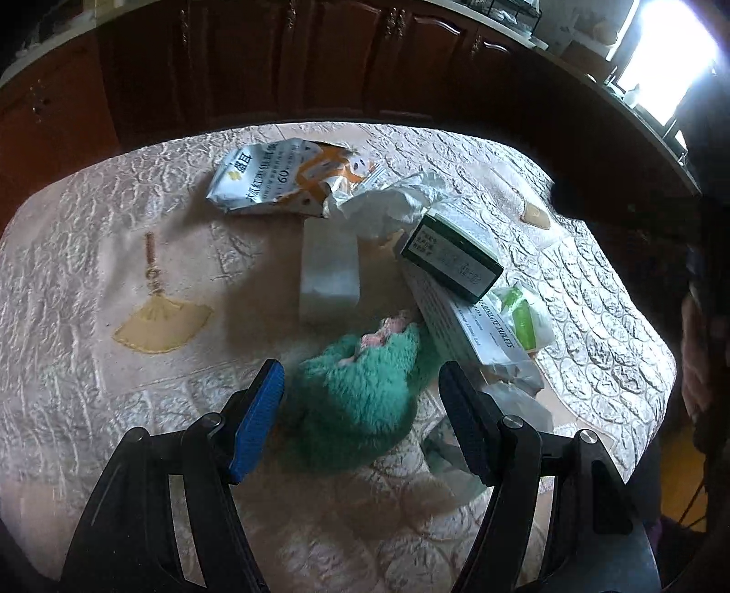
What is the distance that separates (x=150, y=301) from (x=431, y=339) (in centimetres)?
17.9

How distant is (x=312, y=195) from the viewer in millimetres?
180

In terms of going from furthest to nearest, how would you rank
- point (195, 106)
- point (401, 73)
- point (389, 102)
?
point (389, 102), point (401, 73), point (195, 106)

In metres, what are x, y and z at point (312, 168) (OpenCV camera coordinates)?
(-0.038, -0.102, 0.201)

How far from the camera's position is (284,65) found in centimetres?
80.2

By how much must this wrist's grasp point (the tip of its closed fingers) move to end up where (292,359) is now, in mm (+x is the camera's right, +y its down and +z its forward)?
(-40, 0, 28)

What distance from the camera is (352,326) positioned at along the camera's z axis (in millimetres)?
175

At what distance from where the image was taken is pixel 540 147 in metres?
1.103

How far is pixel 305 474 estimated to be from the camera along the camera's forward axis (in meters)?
0.127

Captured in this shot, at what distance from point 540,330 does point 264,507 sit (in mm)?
211

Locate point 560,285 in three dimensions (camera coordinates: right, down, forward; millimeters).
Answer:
(201, -13, 233)

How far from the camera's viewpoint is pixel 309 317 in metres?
0.156

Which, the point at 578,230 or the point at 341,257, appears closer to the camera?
the point at 341,257

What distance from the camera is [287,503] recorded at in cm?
11.5

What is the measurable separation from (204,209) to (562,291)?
0.338m

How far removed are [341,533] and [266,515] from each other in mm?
41

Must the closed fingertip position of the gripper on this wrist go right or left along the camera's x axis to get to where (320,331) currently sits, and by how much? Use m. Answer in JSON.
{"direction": "left", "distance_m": 0.024}

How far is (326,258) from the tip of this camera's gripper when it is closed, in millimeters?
61

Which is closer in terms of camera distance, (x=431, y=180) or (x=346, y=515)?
(x=346, y=515)

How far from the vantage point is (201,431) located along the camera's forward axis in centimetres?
6.6

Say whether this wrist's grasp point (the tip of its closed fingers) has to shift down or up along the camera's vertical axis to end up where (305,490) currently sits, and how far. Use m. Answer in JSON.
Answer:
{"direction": "down", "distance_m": 0.066}

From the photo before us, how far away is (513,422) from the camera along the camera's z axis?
0.233ft

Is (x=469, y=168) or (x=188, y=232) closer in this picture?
(x=188, y=232)

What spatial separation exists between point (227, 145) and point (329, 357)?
0.249m

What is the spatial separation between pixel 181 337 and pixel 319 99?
49.33 inches

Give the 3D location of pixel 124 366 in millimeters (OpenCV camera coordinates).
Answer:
(-148, 42, 127)

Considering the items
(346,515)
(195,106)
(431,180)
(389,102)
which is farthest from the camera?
(389,102)
